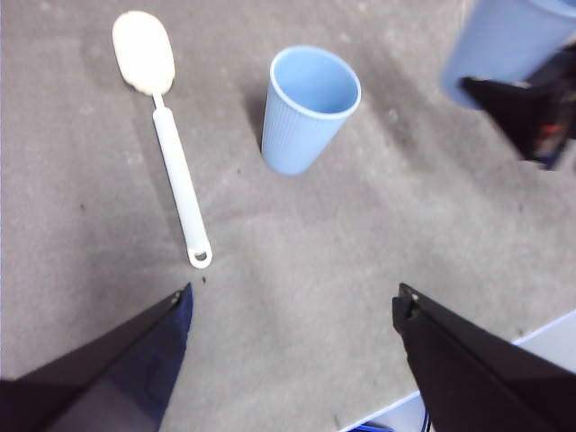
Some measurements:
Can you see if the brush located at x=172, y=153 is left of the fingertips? yes
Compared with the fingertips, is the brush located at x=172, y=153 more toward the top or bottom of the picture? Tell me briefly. The brush located at x=172, y=153 is closer to the top edge than the fingertips.
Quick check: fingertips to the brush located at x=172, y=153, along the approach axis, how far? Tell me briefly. That'd be 0.266 metres.
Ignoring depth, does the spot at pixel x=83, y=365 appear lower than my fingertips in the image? Yes.
